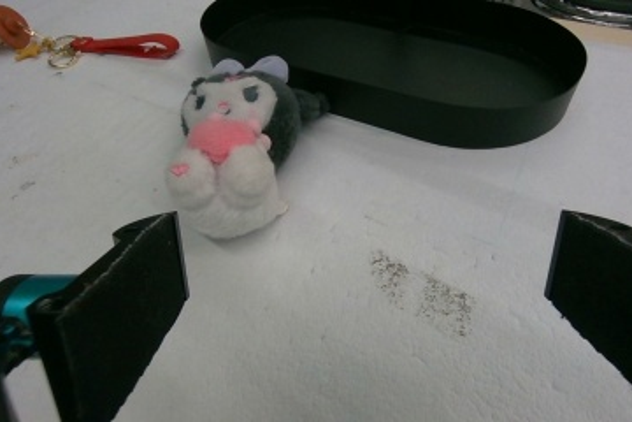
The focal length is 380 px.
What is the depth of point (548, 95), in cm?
26.8
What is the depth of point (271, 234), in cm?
19.8
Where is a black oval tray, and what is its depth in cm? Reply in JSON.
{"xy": [457, 74], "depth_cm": 29.2}
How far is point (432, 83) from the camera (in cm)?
28.6
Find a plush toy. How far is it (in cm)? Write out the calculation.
Position in the image: (246, 111)
Opposite edges: (181, 121), (282, 162)
Span in pixels = sqrt((282 - 181)^2 + (162 - 121)^2) = 109 px
Physical span: about 5.7 cm
Depth = focal length * physical span / span in pixels = 380 * 5.7 / 109 = 19.9 cm
